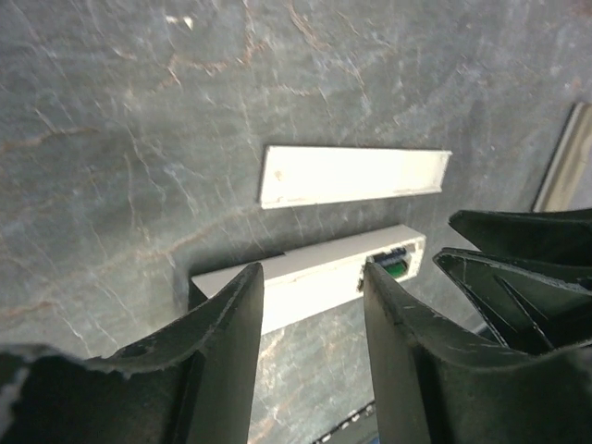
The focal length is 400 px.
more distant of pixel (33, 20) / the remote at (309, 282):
The remote at (309, 282).
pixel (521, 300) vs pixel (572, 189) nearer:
Pixel (521, 300).
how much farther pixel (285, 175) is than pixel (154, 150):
41mm.
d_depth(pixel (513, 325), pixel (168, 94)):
86mm.
